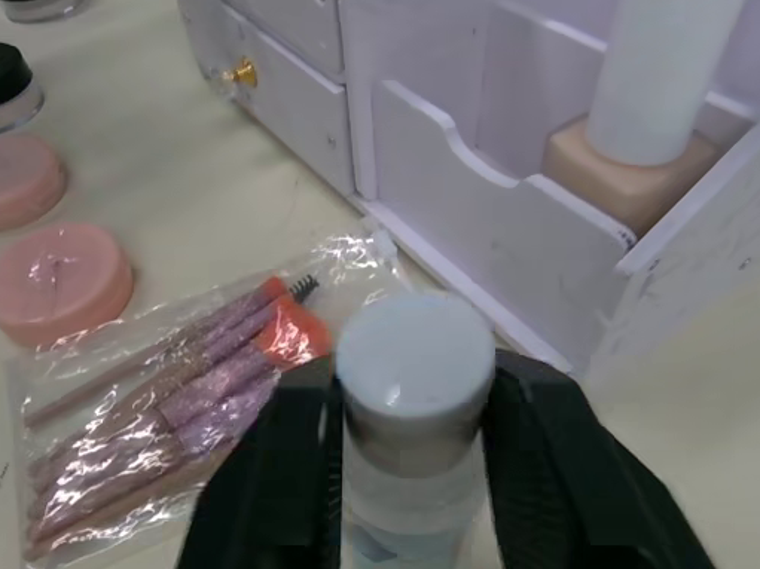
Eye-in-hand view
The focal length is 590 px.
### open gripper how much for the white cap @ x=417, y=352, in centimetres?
Around 2 cm, I'd say.

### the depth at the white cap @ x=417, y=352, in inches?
3 in, roughly.

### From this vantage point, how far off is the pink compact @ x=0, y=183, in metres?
Approximately 0.26 m.

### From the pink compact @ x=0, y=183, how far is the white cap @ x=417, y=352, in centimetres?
I get 25 cm.

